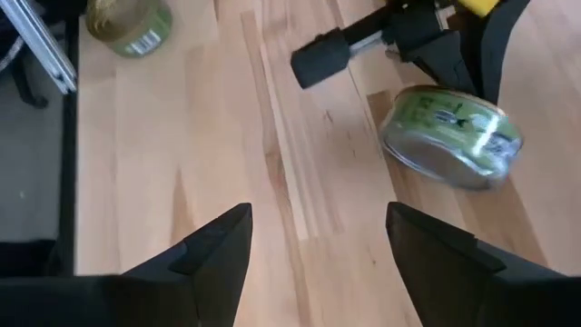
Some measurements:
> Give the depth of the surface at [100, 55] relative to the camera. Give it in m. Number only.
0.358
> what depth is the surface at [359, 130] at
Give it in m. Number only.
0.264
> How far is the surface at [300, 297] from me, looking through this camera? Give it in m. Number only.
0.239
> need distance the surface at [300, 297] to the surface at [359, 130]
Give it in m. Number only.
0.151
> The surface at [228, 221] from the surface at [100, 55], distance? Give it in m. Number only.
0.380
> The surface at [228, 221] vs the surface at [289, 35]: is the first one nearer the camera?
yes
